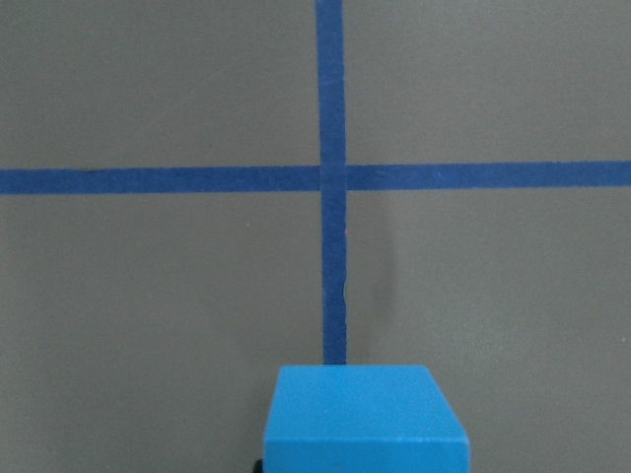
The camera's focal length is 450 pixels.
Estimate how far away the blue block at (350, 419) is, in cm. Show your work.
Real size ≈ 5.1 cm
Edge pixels: (268, 419), (456, 419)
Size in the image = 456 - 268 = 188 px
Distance = focal length · real size / size in the image = 450 · 5.1 / 188 = 12.2 cm
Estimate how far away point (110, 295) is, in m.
0.188
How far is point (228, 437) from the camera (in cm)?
19.8
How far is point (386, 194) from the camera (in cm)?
18.1
